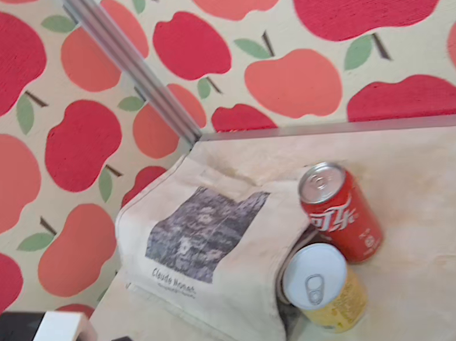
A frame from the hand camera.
Tell me if the lid near column 314, row 277 would slide into a 10 centimetres opening without touching the sides. Format: JSON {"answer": true}
Could you estimate how far the lid near column 314, row 277 is from the camera in cm? Format: JSON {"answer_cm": 43.4}
